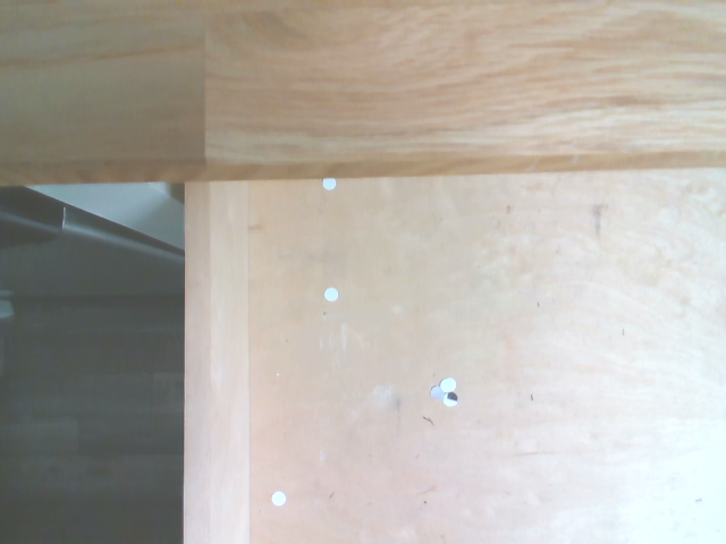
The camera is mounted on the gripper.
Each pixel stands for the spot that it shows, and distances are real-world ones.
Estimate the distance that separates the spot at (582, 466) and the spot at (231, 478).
7.6 in

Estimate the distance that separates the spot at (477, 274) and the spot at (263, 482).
6.6 in

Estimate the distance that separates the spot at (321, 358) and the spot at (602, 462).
6.6 in

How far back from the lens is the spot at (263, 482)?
15.3 in

